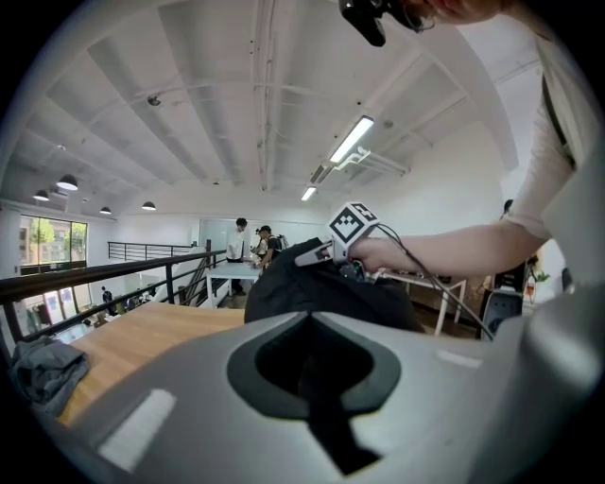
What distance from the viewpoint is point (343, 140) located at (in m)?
2.096

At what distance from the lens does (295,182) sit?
4.994 meters

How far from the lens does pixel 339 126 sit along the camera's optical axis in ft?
7.582

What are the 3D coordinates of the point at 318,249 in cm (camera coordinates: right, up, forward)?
(2.8, -1.5, 31.7)

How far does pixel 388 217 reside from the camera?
3.240 meters

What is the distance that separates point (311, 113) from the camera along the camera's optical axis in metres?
2.088

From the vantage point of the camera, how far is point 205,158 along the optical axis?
3.529 m

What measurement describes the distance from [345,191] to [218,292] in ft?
16.599

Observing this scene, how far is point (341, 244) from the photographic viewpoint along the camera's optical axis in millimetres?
275

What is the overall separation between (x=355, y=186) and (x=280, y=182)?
107.46 inches

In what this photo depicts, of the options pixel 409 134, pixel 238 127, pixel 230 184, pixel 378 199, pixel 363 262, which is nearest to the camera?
pixel 363 262

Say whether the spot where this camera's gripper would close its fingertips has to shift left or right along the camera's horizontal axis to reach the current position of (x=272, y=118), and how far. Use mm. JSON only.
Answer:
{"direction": "left", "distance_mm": 611}

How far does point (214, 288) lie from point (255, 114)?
3453 millimetres

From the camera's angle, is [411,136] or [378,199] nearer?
[411,136]

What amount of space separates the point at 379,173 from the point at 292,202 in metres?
3.547

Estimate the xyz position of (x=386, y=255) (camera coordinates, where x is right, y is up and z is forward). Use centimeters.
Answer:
(15.9, -2.6, 26.0)

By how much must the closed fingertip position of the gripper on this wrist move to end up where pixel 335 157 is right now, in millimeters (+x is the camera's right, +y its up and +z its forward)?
(579, 1755, 2466)

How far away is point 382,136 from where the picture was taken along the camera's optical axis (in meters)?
2.210

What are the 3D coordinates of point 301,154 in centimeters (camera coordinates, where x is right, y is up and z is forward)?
(-12.0, 231.1, 340.1)

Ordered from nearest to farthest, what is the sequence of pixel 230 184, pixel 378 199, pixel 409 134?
pixel 409 134 < pixel 378 199 < pixel 230 184

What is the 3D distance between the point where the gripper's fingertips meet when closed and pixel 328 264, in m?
0.214

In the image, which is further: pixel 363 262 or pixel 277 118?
pixel 277 118

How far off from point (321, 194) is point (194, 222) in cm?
577.9

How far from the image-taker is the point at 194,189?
199.11 inches

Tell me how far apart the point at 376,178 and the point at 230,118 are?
387.0 centimetres

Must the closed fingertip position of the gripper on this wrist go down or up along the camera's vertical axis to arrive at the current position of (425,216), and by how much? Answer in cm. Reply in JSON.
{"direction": "up", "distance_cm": 56.0}

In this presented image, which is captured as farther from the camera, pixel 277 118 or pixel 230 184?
pixel 230 184
